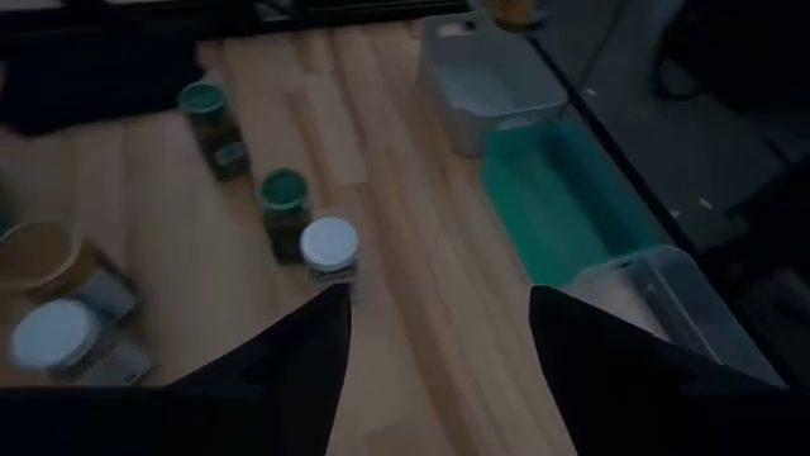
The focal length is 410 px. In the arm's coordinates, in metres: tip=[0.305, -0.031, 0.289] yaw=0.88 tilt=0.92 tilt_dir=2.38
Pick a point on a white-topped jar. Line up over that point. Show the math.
White-topped jar: at (71, 346)
Spot straight below the gripper: (390, 429)
Gap right in the image ≈ -0.218 m
Gap up in the image ≈ 0.035 m
Image right, in the arm's axes = (cos(yaw), sin(yaw)) = (cos(0.88), sin(0.88)) = (0.637, 0.771)
Image up, in the arm's axes = (-sin(yaw), cos(yaw)) = (-0.771, 0.637)
Move = gap right × image right + gap up × image up = -0.218 × (0.637, 0.771) + 0.035 × (-0.771, 0.637) = (-0.166, -0.146) m
Goal = tip + move = (0.305, -0.031) + (-0.166, -0.146) = (0.139, -0.177) m
Length of the move = √((-0.166)² + (-0.146)²) = 0.221 m
Lined up to begin with (within 0.02 m)? 0.221 ≥ 0.02, so no
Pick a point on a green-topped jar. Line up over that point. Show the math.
Green-topped jar: at (204, 101)
Spot straight below the gripper: (390, 429)
Gap right in the image ≈ -0.193 m
Gap up in the image ≈ 0.274 m
Image right, in the arm's axes = (cos(yaw), sin(yaw)) = (cos(0.88), sin(0.88)) = (0.637, 0.771)
Image up, in the arm's axes = (-sin(yaw), cos(yaw)) = (-0.771, 0.637)
Move = gap right × image right + gap up × image up = -0.193 × (0.637, 0.771) + 0.274 × (-0.771, 0.637) = (-0.334, 0.026) m
Goal = tip + move = (0.305, -0.031) + (-0.334, 0.026) = (-0.029, -0.005) m
Length of the move = √((-0.334)² + 0.026²) = 0.335 m
Lined up to begin with (within 0.02 m)? 0.335 ≥ 0.02, so no
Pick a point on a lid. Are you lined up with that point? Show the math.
Lid: at (330, 241)
Spot straight below the gripper: (390, 429)
Gap right in the image ≈ -0.056 m
Gap up in the image ≈ 0.127 m
Image right, in the arm's axes = (cos(yaw), sin(yaw)) = (cos(0.88), sin(0.88)) = (0.637, 0.771)
Image up, in the arm's axes = (-sin(yaw), cos(yaw)) = (-0.771, 0.637)
Move = gap right × image right + gap up × image up = -0.056 × (0.637, 0.771) + 0.127 × (-0.771, 0.637) = (-0.134, 0.038) m
Goal = tip + move = (0.305, -0.031) + (-0.134, 0.038) = (0.171, 0.007) m
Length of the move = √((-0.134)² + 0.038²) = 0.139 m
Lined up (within 0.02 m)? 0.139 ≥ 0.02, so no
